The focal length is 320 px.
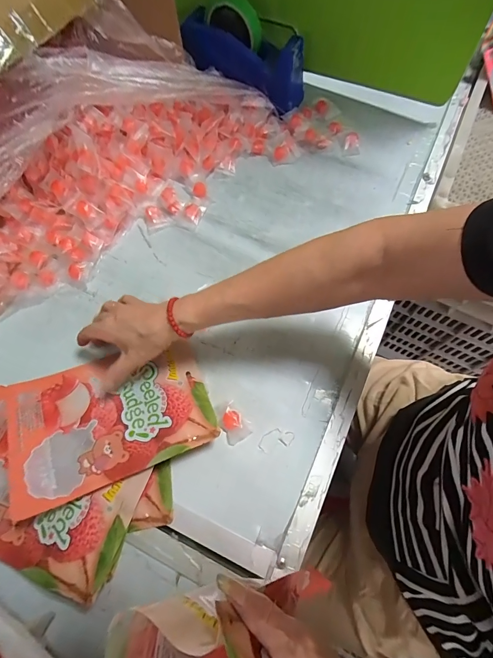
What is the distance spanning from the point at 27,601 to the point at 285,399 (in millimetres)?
346

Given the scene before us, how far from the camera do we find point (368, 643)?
1.301 feet

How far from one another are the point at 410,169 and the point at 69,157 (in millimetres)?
546

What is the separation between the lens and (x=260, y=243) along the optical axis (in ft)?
1.633

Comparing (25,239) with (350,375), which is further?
(25,239)

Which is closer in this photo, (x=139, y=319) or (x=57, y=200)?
(x=139, y=319)

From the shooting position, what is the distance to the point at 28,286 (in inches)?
18.27

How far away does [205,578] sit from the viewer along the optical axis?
329mm

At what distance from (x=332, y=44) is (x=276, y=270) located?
0.675 meters

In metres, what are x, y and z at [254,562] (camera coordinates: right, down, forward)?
(0.008, 0.247, 0.333)

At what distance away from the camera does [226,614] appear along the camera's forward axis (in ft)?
0.559

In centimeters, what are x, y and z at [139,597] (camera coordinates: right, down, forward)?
(-10.9, 27.5, 32.3)

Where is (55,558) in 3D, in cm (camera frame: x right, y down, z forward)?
(-19.0, 22.9, 31.8)

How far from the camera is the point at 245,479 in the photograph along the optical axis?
1.195ft

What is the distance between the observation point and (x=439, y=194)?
51.2 cm

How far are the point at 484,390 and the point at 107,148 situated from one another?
0.573 m

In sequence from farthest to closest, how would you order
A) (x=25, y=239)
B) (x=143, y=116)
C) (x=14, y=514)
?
(x=143, y=116)
(x=25, y=239)
(x=14, y=514)

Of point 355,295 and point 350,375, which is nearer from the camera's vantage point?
point 355,295

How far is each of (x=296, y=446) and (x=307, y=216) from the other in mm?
347

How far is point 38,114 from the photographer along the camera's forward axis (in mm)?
401

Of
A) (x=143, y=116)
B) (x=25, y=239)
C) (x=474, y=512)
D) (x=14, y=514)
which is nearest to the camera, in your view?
(x=474, y=512)

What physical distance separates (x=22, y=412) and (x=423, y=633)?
1.772 ft

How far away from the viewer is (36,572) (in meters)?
0.319
